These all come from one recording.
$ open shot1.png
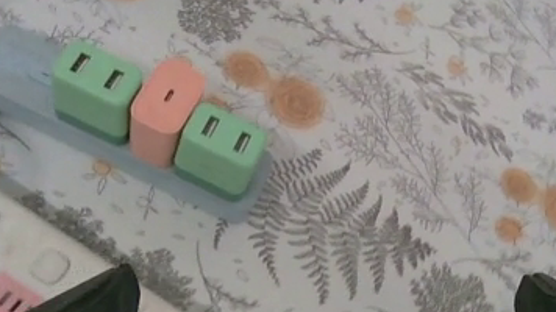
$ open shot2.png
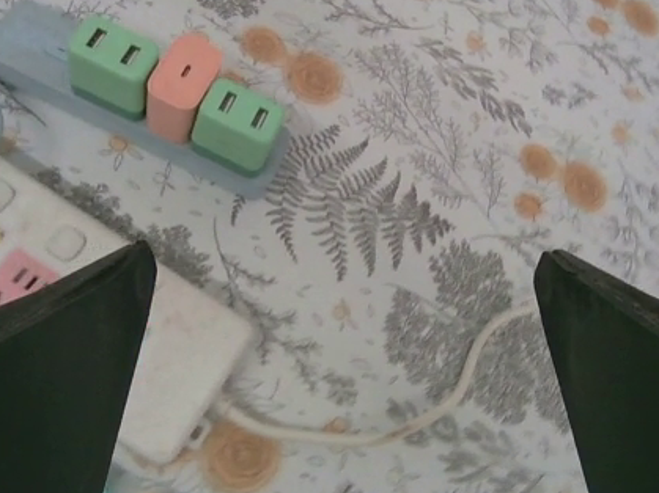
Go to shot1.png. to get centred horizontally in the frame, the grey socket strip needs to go right.
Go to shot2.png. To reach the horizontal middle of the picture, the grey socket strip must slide right.
